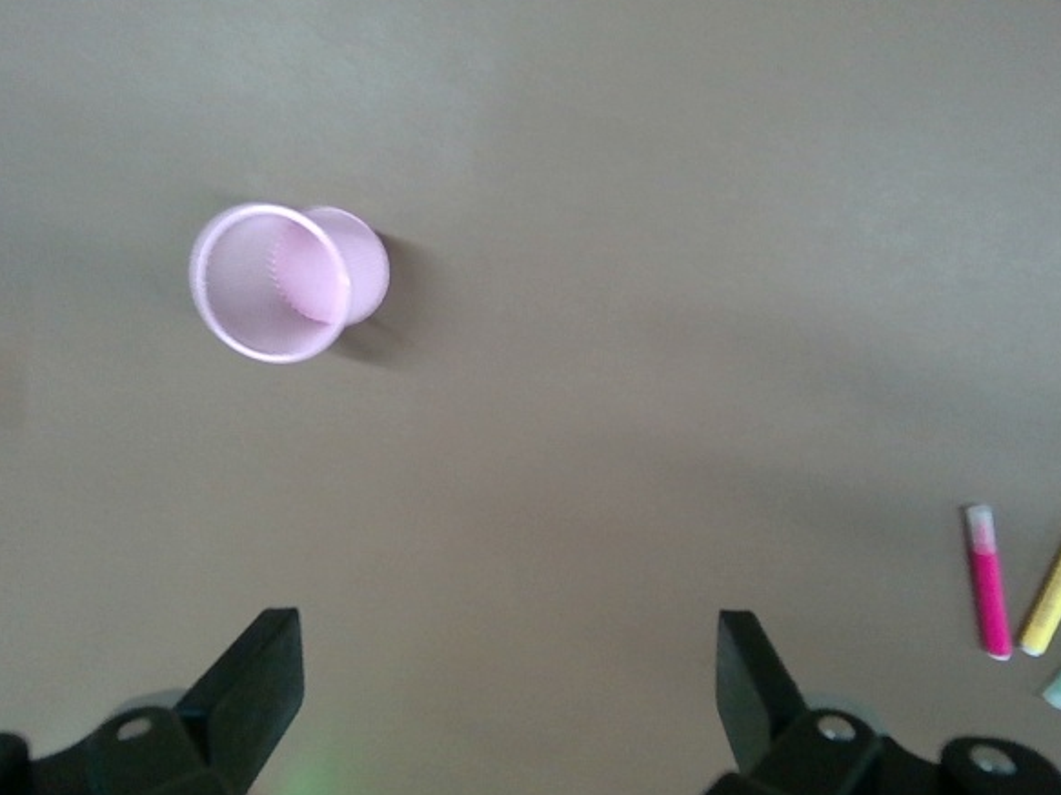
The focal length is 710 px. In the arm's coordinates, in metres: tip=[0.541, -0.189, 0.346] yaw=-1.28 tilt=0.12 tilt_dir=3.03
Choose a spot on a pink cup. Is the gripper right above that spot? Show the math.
Pink cup: pixel (286, 282)
Spot straight below the gripper: (563, 377)
Gap right in the picture ≈ -0.190 m
Gap up in the picture ≈ 0.071 m
Picture right, in the arm's axes = (cos(yaw), sin(yaw)) = (cos(-1.28), sin(-1.28)) = (0.287, -0.958)
Picture up, in the arm's axes = (-sin(yaw), cos(yaw)) = (0.958, 0.287)
Move = gap right × picture right + gap up × picture up = -0.190 × (0.287, -0.958) + 0.071 × (0.958, 0.287) = (0.013, 0.202) m
Goal = tip + move = (0.541, -0.189) + (0.013, 0.202) = (0.554, 0.013) m
Length of the move = √(0.013² + 0.202²) = 0.202 m
Lined up (within 0.02 m)? 0.202 ≥ 0.02, so no
